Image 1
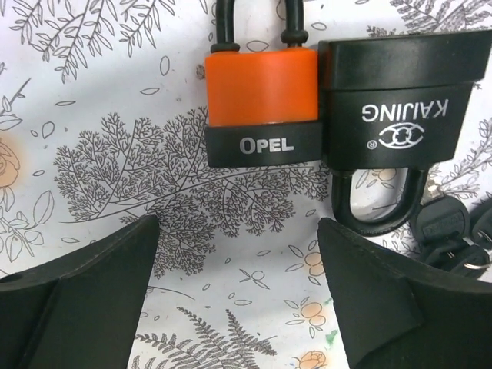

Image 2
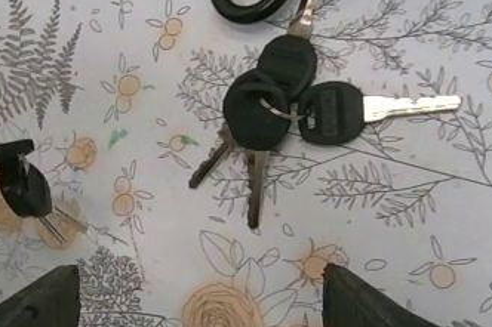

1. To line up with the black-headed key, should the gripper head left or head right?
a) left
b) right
b
